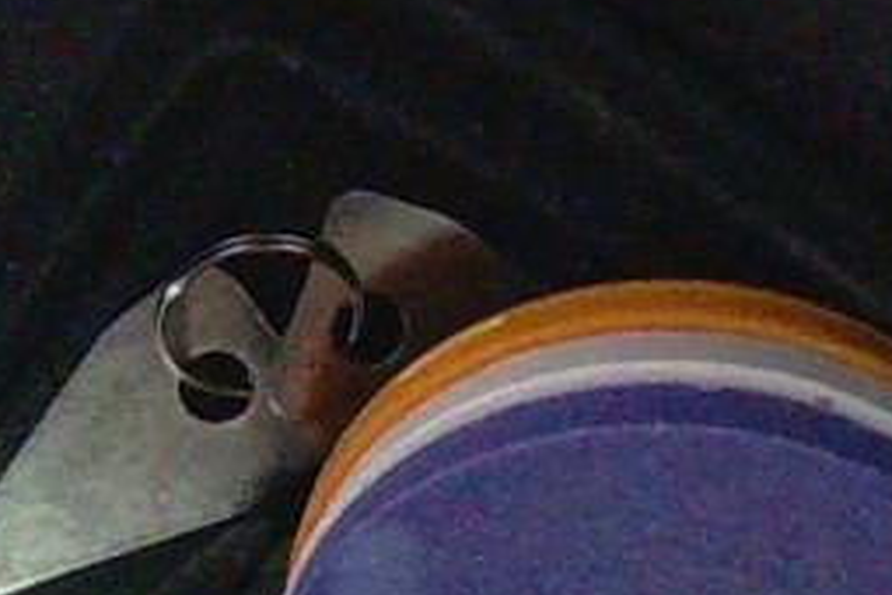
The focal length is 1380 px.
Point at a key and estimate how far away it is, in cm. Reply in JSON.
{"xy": [127, 463], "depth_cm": 9.6}
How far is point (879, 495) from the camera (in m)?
0.080
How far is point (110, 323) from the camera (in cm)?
9.5
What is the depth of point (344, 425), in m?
0.099
